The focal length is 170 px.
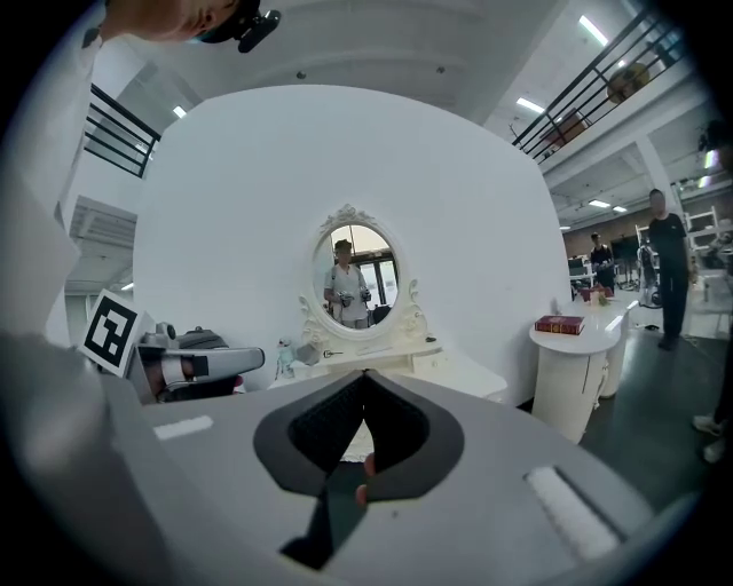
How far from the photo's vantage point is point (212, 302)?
0.881 m

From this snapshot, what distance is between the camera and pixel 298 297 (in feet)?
2.917

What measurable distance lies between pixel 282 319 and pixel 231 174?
1060 millimetres

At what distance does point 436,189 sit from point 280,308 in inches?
44.94

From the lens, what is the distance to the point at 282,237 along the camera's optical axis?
891 millimetres

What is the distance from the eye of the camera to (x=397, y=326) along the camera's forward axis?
89.2cm

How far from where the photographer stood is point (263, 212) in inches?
35.00

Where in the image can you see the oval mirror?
(356,276)

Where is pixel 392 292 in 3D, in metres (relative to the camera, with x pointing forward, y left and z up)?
(0.943, -0.137, -0.025)

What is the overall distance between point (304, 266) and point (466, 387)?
0.913m

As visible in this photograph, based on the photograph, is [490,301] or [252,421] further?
[490,301]

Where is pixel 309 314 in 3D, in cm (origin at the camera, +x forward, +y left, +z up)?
(88.5, 30.3, -13.9)

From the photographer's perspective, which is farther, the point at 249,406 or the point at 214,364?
the point at 214,364

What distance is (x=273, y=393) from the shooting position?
7.2 cm

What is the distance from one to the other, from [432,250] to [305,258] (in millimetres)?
690

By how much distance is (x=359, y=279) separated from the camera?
952 millimetres

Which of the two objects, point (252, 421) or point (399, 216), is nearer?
point (252, 421)

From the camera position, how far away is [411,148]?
92.9 cm
